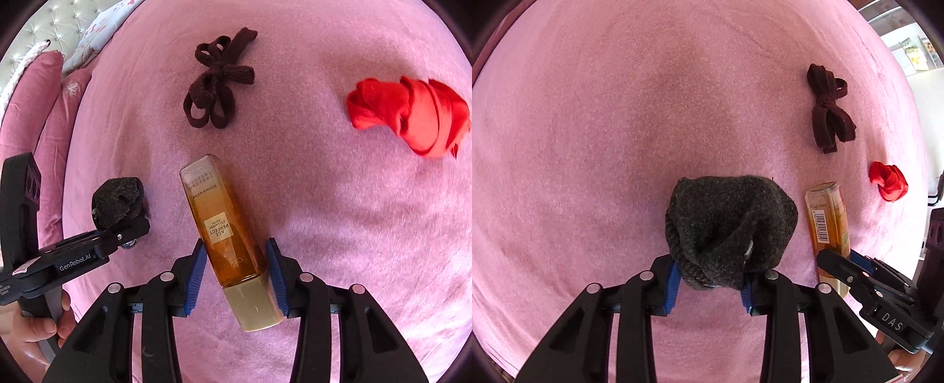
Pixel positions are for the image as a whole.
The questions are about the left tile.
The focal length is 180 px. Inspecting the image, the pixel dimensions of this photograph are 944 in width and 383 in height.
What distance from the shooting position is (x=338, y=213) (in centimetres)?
9.2

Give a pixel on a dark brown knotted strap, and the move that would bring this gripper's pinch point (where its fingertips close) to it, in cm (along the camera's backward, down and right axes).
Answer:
(216, 85), offset (1.5, -11.9, -1.4)

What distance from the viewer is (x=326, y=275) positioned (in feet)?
0.304

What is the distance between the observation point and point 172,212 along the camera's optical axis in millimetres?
144

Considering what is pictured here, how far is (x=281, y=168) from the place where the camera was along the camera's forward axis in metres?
0.108

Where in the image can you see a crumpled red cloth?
[413, 115]

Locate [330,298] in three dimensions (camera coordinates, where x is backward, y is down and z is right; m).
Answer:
(-0.065, 0.046, 0.044)

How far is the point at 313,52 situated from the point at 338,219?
0.121 metres

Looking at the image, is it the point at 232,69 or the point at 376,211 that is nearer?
the point at 376,211

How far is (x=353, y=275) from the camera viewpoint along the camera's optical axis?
8.5 cm

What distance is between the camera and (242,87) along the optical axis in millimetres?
119

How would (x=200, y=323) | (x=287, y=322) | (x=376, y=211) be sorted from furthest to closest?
(x=200, y=323)
(x=287, y=322)
(x=376, y=211)

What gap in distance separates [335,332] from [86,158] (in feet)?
1.369

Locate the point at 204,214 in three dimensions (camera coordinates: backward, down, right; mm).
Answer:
(-107, 10, -18)

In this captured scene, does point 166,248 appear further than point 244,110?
Yes

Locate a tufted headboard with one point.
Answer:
(59, 29)

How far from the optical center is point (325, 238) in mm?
95

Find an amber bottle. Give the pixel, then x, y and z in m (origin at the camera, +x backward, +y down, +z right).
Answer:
[227,232], at (-0.101, 0.020, -0.004)

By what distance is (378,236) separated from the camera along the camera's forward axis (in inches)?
3.14

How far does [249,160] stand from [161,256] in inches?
4.59

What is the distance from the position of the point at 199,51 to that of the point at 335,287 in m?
0.196
